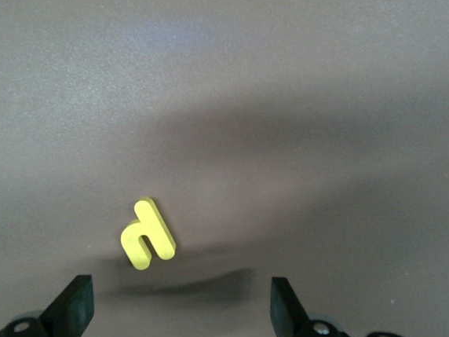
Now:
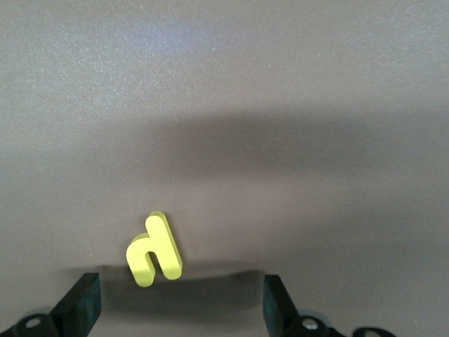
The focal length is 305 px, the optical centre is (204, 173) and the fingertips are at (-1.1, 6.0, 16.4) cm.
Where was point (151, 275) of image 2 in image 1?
[146, 258]
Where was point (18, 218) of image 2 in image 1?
[17, 220]
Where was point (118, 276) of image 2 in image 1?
[117, 263]
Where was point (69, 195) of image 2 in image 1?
[62, 193]
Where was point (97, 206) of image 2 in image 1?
[89, 199]
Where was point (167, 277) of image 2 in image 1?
[162, 258]
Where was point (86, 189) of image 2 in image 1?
[77, 185]
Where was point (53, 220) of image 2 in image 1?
[50, 217]
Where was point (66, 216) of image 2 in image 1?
[61, 212]
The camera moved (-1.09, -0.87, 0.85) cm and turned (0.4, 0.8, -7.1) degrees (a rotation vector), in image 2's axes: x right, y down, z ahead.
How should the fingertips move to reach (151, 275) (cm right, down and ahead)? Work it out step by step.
Match in image 1: (146, 258)
Lens distortion: small
Without the rotation = (146, 258) rotated by (-0.4, -0.8, 7.1) degrees = (131, 252)
Disparity in y = 252 − 275 = -23 px
Pixels from centre = 252 − 173 = 79 px
Depth = (focal length × move down − pixels from centre × move ahead) ÷ disparity = (305 × (-0.87) − 79 × 0.85) ÷ (-23) = (-265.35 − 67.15) ÷ (-23) = -332.5 ÷ (-23) = 14.5 cm
Right of the camera = (x − centre x) × depth ÷ focal length = (151 − 204) × 14.5 ÷ 305 = -2.5 cm
Down from the camera = (y − centre y) × depth ÷ focal length = (275 − 173) × 14.5 ÷ 305 = 4.8 cm
From the fingertips = (right, down, depth) − fingertips = (-2.5, 4.8, 14.5) − (-1.1, 6.0, 16.4) = (-1.4, -1.2, -1.9) cm
Would the fingertips close on that exact spot? maybe
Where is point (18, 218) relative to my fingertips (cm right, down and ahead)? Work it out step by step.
Match in image 1: (17, 220)
Lens distortion: small
Without the rotation = (17, 220) rotated by (-0.4, -0.8, 7.1) degrees = (6, 199)
Disparity in y = 199 − 218 = -19 px
Pixels from centre = 199 − 173 = 26 px
Depth = (focal length × move down − pixels from centre × move ahead) ÷ disparity = (305 × (-0.87) − 26 × 0.85) ÷ (-19) = (-265.35 − 22.1) ÷ (-19) = -287.45 ÷ (-19) = 15.1 cm
Right of the camera = (x − centre x) × depth ÷ focal length = (18 − 204) × 15.1 ÷ 305 = -9.2 cm
Down from the camera = (y − centre y) × depth ÷ focal length = (218 − 173) × 15.1 ÷ 305 = 2.2 cm
From the fingertips = (right, down, depth) − fingertips = (-9.2, 2.2, 15.1) − (-1.1, 6.0, 16.4) = (-8.1, -3.8, -1.3) cm
Would the fingertips close on that exact spot? no
